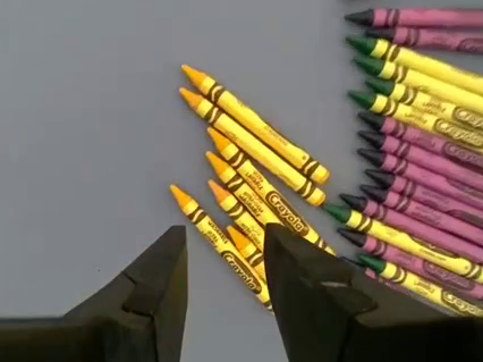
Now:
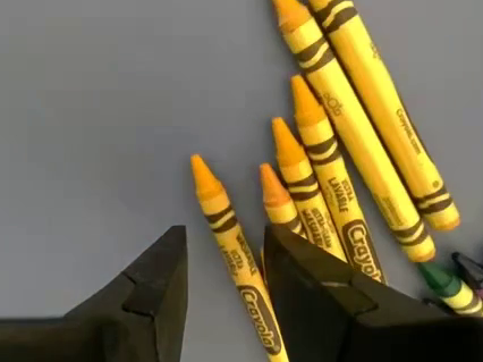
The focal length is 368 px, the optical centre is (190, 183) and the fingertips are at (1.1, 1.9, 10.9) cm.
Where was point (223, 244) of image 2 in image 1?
[202, 229]
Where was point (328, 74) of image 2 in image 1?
[223, 121]
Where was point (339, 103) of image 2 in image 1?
[234, 133]
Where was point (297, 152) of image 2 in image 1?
[224, 165]
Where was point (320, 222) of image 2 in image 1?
[251, 199]
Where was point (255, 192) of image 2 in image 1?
[210, 196]
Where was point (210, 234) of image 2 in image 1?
[193, 226]
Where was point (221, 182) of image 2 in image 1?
[190, 195]
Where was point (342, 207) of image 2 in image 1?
[259, 186]
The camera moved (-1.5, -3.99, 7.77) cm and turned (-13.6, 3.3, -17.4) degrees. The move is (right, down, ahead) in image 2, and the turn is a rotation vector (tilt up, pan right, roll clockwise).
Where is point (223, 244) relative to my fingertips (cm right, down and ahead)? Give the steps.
In image 1: (202, 229)
Lens distortion: small
With the camera's turn undone = (202, 229) rotated by (13.6, -3.3, 17.4) degrees = (180, 141)
Shift in y = 141 - 244 = -103 px
Pixels from centre = 141 - 183 = -42 px
Depth = (focal length * move down - pixels from centre * move ahead) / shift = (368 * (-3.99) - (-42) * 7.77) / (-103) = (-1468.32 - (-326.34)) / (-103) = -1141.98 / (-103) = 11.1 cm
Right of the camera = (x - centre x) * depth / focal length = (223 - 190) * 11.1 / 368 = 1.0 cm
Down from the camera = (y - centre y) * depth / focal length = (244 - 183) * 11.1 / 368 = 1.8 cm
Offset = (right, down, depth) - fingertips = (1.0, 1.8, 11.1) - (1.1, 1.9, 10.9) = (-0.1, -0.1, 0.2) cm
Is that point where the fingertips would close? yes
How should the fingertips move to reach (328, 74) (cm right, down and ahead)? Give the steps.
In image 1: (223, 121)
Lens distortion: small
With the camera's turn undone = (223, 121) rotated by (13.6, -3.3, 17.4) degrees = (235, 38)
Shift in x = 235 - 328 = -93 px
Pixels from centre = 235 - 190 = 45 px
Depth = (focal length * move right - pixels from centre * move ahead) / shift = (368 * (-1.5) - 45 * 7.77) / (-93) = (-552 - 349.65) / (-93) = -901.65 / (-93) = 9.7 cm
Right of the camera = (x - centre x) * depth / focal length = (328 - 190) * 9.7 / 368 = 3.6 cm
Down from the camera = (y - centre y) * depth / focal length = (74 - 183) * 9.7 / 368 = -2.9 cm
Offset = (right, down, depth) - fingertips = (3.6, -2.9, 9.7) - (1.1, 1.9, 10.9) = (2.5, -4.8, -1.2) cm
Is that point where the fingertips would close? no
